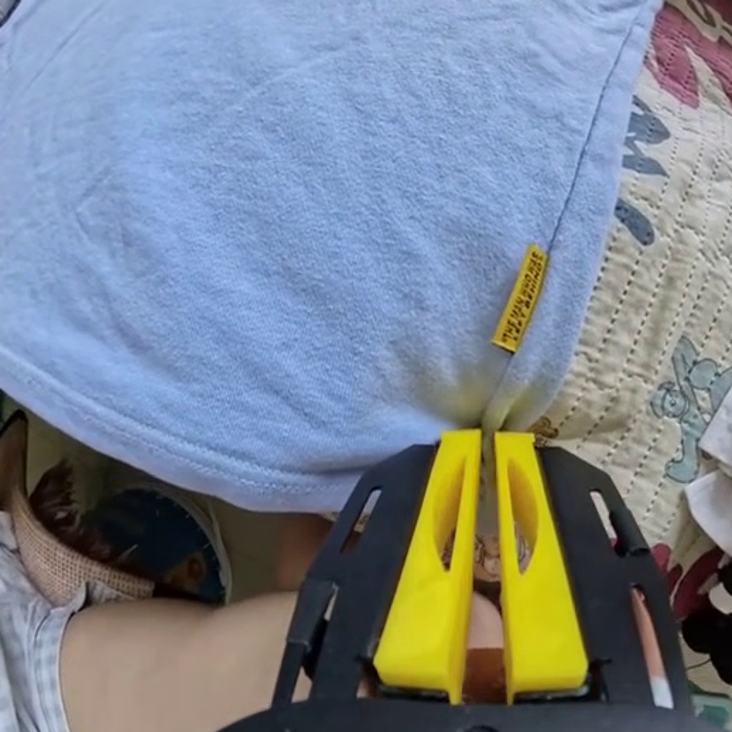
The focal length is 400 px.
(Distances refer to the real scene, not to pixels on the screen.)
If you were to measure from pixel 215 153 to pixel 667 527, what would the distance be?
283 mm

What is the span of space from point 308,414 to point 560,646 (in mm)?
122

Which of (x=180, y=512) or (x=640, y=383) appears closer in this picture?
(x=640, y=383)

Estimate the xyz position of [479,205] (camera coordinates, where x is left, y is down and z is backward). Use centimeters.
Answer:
(-4.2, -6.6, -15.4)

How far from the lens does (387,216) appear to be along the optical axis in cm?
15.6

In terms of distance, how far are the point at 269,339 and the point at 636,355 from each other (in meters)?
0.161

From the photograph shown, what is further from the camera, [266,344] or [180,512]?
[180,512]

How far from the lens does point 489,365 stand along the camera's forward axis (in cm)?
15.8

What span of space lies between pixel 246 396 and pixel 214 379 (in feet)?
0.050

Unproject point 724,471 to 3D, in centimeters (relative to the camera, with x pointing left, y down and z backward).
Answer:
(-18.0, 4.7, -14.2)

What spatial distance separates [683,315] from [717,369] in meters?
0.036

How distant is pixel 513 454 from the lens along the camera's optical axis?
0.101m

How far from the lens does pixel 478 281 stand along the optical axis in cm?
15.5

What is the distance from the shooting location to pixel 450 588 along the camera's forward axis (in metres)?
0.066

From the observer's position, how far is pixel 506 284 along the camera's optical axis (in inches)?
6.12

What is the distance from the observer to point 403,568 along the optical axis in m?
0.072

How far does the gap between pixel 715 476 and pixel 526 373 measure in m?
0.123

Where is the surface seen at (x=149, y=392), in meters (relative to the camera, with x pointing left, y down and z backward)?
(0.091, 0.007, -0.159)

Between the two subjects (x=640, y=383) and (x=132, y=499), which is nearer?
(x=640, y=383)

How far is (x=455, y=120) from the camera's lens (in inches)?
6.09

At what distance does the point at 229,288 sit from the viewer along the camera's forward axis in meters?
0.159
